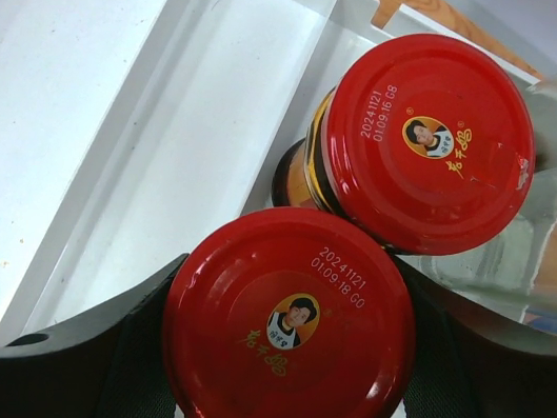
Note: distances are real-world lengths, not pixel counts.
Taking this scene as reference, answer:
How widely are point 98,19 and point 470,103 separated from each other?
214mm

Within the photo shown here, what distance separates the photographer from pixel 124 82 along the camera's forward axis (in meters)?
0.21

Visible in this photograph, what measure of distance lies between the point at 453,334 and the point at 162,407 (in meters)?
0.08

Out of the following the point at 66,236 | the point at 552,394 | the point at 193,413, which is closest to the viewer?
the point at 552,394

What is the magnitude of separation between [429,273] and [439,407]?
0.16 m

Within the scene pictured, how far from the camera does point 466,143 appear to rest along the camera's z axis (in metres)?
0.12

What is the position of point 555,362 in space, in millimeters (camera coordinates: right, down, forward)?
(38, 21, 54)

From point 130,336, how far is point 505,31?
0.34m

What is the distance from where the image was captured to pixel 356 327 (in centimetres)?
10.6

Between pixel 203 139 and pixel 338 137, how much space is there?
0.466ft

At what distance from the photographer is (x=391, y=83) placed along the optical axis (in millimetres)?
117

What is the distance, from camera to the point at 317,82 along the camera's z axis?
0.25m

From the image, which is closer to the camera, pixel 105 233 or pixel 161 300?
pixel 161 300

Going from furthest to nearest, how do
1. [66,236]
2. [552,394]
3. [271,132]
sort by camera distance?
[271,132] → [66,236] → [552,394]

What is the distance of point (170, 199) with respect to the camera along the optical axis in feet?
0.77

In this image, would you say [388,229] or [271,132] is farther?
[271,132]

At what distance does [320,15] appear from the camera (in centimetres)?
25.6

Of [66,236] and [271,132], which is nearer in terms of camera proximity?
[66,236]

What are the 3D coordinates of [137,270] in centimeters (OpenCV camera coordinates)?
(-7.8, 3.4, 22.8)

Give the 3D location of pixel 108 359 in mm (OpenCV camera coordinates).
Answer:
(-34, 30, 81)

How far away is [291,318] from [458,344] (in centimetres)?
4.1

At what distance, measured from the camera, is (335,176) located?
4.51 inches

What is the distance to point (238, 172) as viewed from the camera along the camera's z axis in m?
0.24
